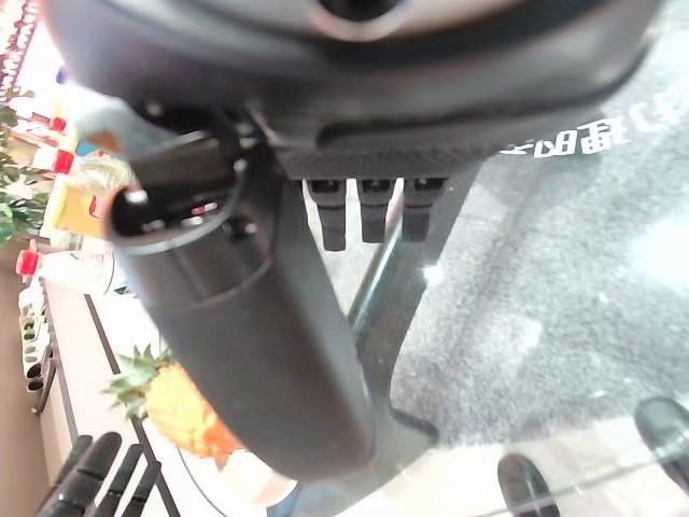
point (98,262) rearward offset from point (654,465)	28.7 cm
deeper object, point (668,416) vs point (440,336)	point (440,336)
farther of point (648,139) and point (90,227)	point (90,227)
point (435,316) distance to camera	24.7 cm
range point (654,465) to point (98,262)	58.2 cm
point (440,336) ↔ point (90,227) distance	44.1 cm
